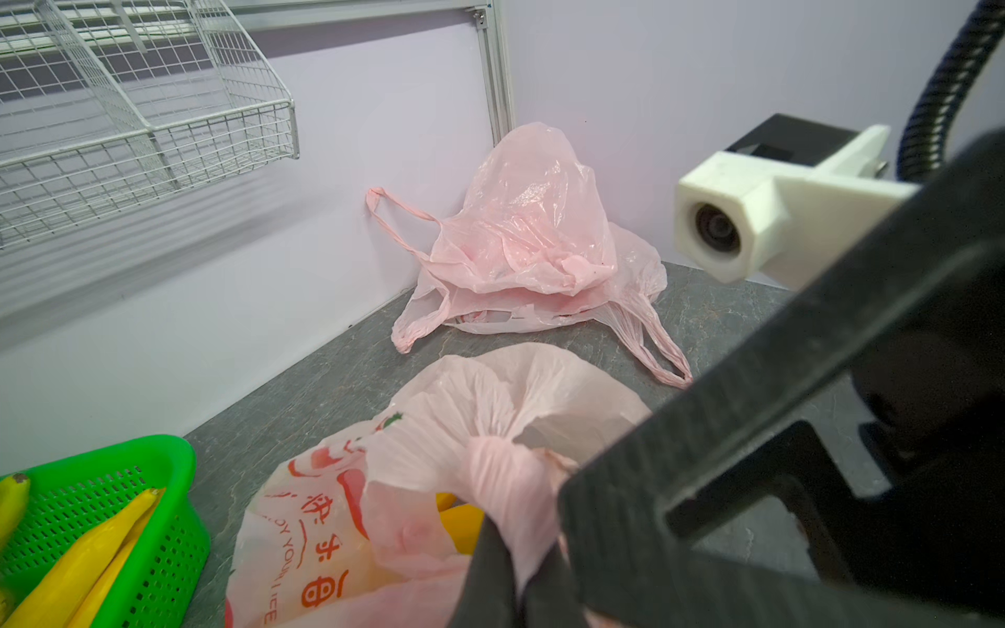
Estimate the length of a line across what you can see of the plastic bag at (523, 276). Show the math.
Actual span ~ 37.7 cm
Endpoints: (407, 305), (649, 245)
Span in the image = sqrt((649 - 407)**2 + (305 - 245)**2) = 249 px
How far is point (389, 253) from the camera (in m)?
0.628
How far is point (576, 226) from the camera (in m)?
0.551
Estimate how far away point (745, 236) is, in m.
0.093
